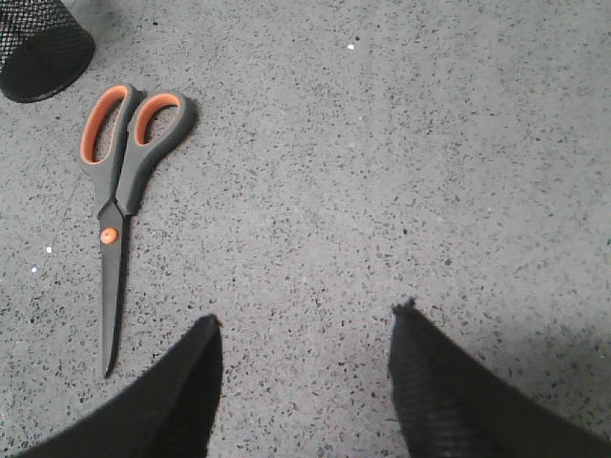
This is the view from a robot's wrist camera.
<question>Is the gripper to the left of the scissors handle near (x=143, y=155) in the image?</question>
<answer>No.</answer>
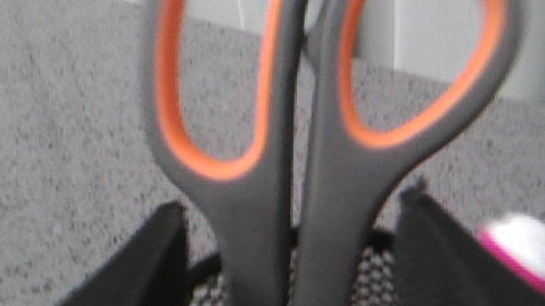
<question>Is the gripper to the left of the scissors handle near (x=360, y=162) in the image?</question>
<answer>Yes.</answer>
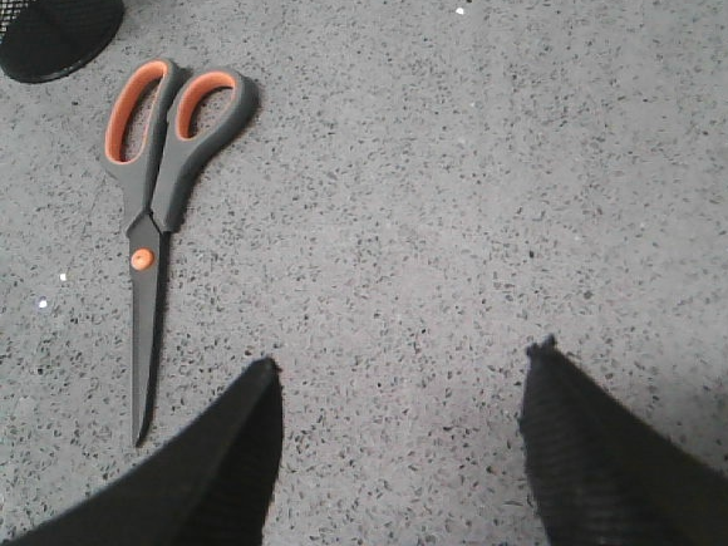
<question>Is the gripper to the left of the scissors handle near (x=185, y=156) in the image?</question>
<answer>No.</answer>
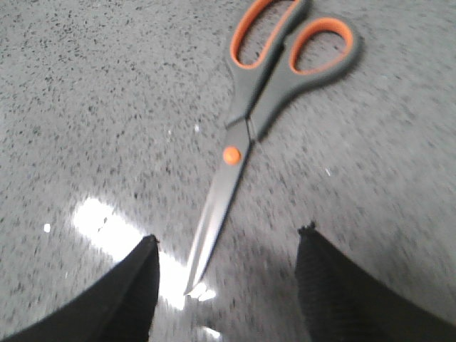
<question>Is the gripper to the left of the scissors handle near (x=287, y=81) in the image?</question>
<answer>Yes.</answer>
